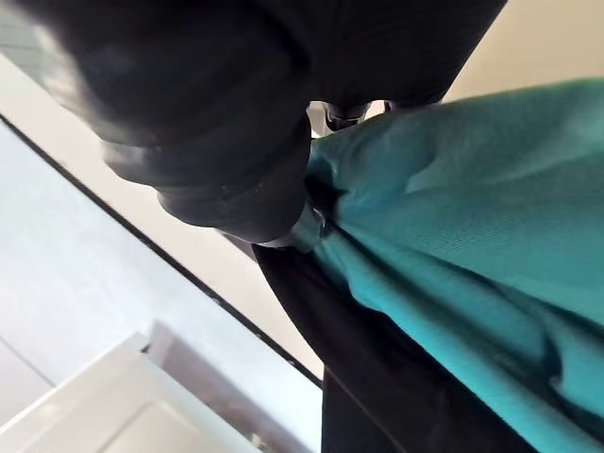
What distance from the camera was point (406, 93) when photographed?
7.3 centimetres

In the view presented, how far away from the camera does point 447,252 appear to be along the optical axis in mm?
76

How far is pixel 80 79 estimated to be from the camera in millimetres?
37

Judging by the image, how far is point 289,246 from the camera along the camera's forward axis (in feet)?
0.341

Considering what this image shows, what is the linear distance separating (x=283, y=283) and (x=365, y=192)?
4.4 centimetres

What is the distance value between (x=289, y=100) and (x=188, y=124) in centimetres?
2.0

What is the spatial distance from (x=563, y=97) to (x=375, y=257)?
0.061 metres

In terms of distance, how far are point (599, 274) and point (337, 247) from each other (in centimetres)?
6.4

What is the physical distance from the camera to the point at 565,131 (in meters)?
0.067

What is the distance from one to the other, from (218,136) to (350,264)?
0.192 ft

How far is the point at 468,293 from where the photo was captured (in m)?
0.077

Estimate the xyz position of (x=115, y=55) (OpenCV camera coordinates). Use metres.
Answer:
(-0.022, -0.022, 0.034)

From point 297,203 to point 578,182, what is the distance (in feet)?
0.220

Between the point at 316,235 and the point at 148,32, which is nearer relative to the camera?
the point at 148,32

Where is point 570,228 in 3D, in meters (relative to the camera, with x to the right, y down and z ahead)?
(0.065, -0.002, 0.066)

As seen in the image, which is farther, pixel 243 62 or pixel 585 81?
pixel 585 81

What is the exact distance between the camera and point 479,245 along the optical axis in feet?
0.239

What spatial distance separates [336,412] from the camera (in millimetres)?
136

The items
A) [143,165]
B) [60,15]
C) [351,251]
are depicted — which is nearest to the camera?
[60,15]

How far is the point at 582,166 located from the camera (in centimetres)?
6.6

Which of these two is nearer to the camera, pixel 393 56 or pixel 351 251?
pixel 393 56

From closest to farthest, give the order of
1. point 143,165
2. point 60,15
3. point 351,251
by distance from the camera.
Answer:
point 60,15 → point 143,165 → point 351,251

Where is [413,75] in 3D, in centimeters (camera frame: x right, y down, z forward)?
(2.8, -3.9, 6.8)
